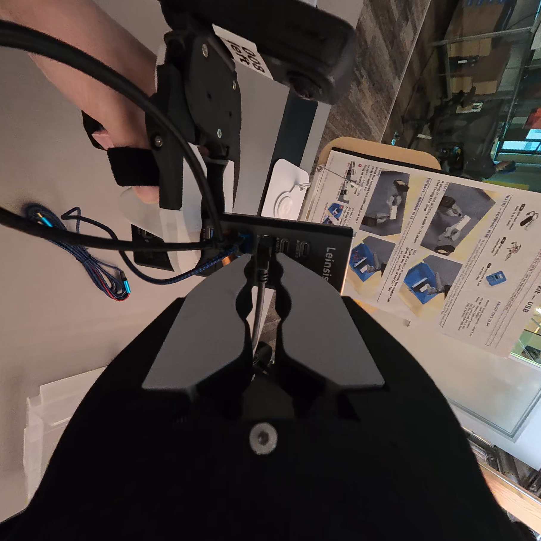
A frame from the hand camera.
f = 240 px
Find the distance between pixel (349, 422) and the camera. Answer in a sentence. Relative to the camera, pixel (349, 422) sits at a depth of 2.1in.
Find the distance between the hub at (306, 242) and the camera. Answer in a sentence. Relative to the camera, the hub at (306, 242) sits at a depth of 6.3in.
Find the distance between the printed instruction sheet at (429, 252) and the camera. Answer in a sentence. Relative to the camera, the printed instruction sheet at (429, 252) sits at a depth of 18.6in.
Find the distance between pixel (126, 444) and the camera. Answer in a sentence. Relative to the camera, pixel (126, 444) sits at a depth of 2.0in.
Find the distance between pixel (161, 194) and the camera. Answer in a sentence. Relative to the camera, pixel (161, 194) sits at a depth of 5.6in.
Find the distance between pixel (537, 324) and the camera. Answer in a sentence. Relative to the camera, pixel (537, 324) sits at a depth of 136.3in.
